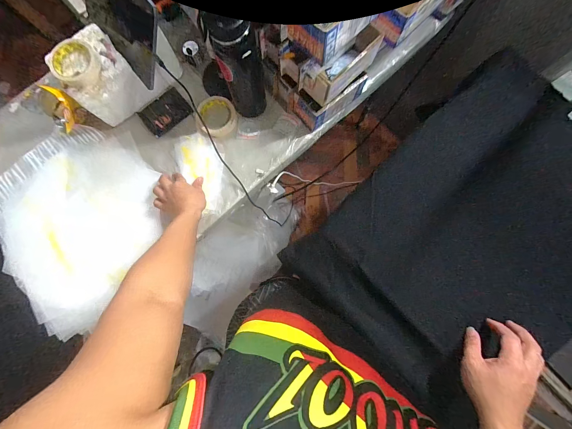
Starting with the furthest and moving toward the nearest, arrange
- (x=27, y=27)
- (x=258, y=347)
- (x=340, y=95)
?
1. (x=27, y=27)
2. (x=340, y=95)
3. (x=258, y=347)

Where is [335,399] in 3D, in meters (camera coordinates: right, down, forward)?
(0.036, 0.136, 0.184)

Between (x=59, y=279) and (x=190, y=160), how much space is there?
1.316ft

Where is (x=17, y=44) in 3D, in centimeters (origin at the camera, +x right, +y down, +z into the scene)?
(-178.0, -112.5, 165.7)

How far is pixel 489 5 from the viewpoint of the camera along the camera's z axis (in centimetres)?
61.9

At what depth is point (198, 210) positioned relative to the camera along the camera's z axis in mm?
503

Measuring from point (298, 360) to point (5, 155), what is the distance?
0.904 m

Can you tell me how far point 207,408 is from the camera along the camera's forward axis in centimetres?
14.6

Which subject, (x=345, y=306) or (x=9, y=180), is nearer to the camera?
(x=345, y=306)

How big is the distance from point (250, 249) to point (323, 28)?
0.646 m

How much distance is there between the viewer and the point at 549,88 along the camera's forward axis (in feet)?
1.572

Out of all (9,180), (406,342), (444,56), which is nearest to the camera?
(406,342)

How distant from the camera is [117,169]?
2.009 feet

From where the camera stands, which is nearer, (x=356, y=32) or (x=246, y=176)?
(x=356, y=32)

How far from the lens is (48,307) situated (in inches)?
21.97

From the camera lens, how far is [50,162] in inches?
24.55

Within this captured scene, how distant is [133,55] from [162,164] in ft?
0.803

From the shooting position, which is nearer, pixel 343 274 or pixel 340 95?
pixel 343 274

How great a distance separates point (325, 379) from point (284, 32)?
524 mm

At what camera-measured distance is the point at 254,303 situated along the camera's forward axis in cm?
43.0

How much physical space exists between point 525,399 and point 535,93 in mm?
525

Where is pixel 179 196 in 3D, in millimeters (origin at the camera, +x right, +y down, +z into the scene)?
(-218, -36, 513)

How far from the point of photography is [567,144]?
0.490 m
